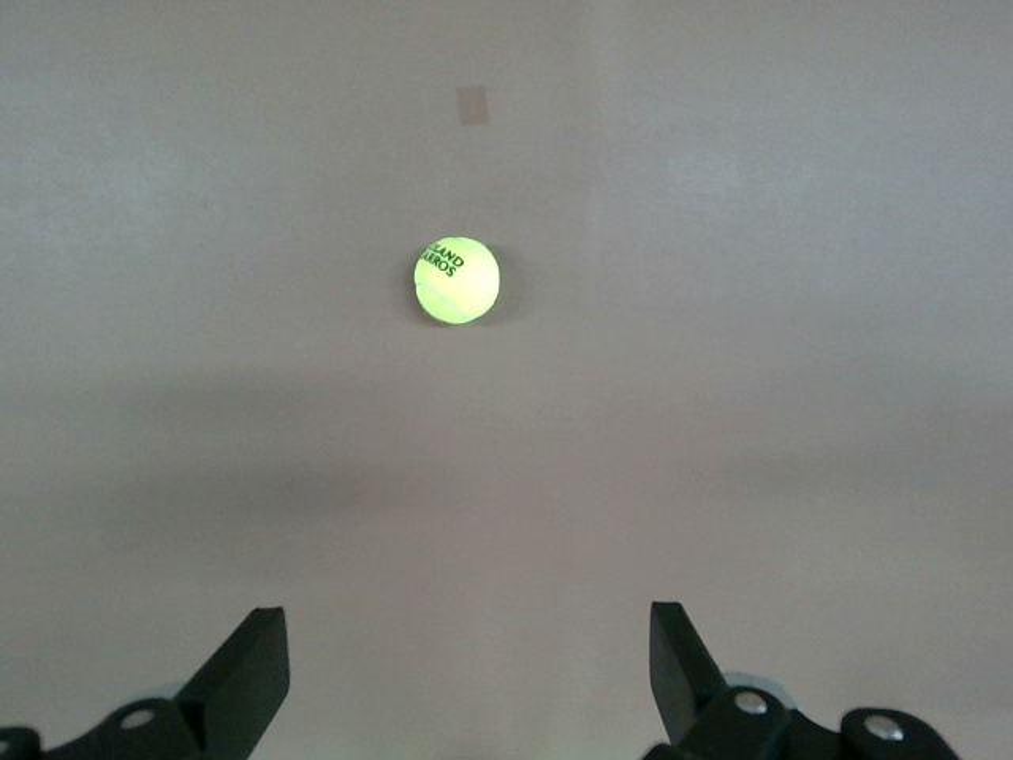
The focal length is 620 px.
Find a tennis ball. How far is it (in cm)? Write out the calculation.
Position in the image: (455, 269)
Edges: (457, 238), (457, 323)
Size in the image = 323 − 238 = 85 px
True size ≈ 6.8 cm
Distance = focal length × true size / size in the image = 620 × 6.8 / 85 = 49.6 cm
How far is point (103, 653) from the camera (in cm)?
57.7
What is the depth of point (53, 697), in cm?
58.4
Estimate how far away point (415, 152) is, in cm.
49.5
